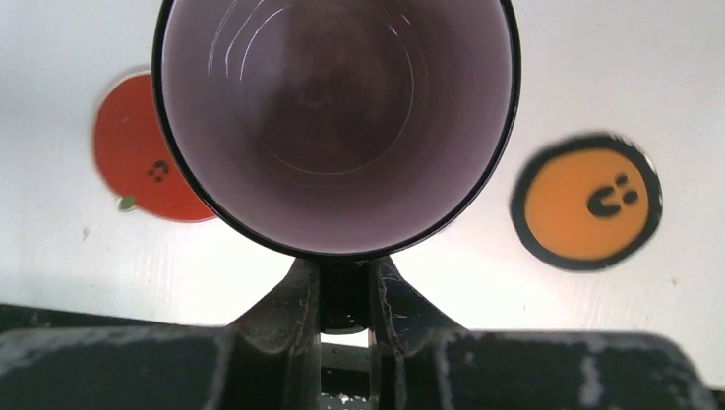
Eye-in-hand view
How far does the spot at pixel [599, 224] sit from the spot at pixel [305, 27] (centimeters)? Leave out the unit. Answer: 21.0
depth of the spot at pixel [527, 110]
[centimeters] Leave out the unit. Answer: 23.7
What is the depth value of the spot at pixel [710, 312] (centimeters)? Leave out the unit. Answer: 27.4
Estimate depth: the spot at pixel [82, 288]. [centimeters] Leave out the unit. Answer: 24.0
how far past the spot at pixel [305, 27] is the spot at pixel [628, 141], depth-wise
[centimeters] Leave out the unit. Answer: 10.8
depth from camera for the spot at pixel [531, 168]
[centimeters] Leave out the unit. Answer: 24.4
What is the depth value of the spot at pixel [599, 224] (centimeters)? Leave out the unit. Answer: 25.5
